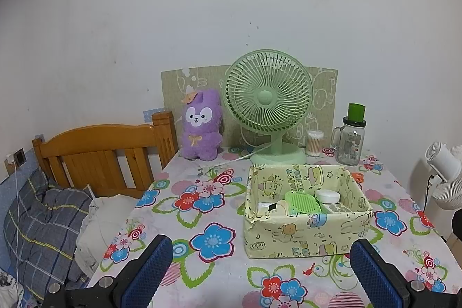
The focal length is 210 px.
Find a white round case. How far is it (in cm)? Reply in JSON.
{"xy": [327, 196], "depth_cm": 39.5}
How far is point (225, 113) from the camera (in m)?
0.70
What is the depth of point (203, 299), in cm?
27.2
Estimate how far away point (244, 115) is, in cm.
50.9
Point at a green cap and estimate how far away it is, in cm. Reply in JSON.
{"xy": [356, 112], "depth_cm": 55.5}
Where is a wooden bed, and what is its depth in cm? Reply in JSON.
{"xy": [94, 155], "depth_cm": 73.0}
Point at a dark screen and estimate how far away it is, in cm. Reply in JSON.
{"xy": [270, 207], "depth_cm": 39.3}
